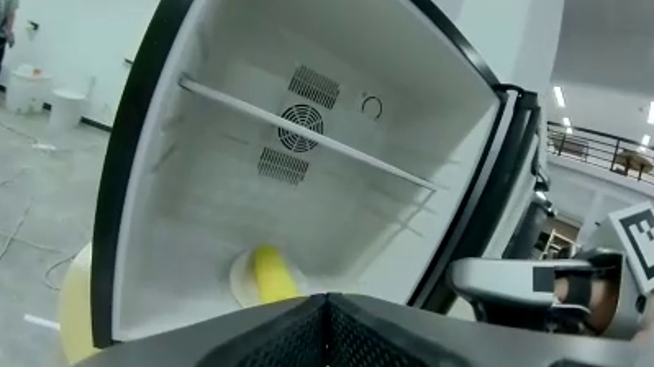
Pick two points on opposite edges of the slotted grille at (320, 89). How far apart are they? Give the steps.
Actual size ~ 8.6 cm
Edge pixels: (293, 76), (337, 98)
Size in the image = sqrt((337 - 293)**2 + (98 - 76)**2) = 49 px
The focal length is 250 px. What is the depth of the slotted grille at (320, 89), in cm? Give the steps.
Distance from the camera = focal length * actual size / size in the image = 250 * 8.6 / 49 = 43.9 cm
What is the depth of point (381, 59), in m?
0.350
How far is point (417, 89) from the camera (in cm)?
38.8
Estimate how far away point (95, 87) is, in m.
2.140
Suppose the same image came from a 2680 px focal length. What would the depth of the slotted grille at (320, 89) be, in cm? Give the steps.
Distance from the camera = focal length * actual size / size in the image = 2680 * 8.6 / 49 = 470.4 cm
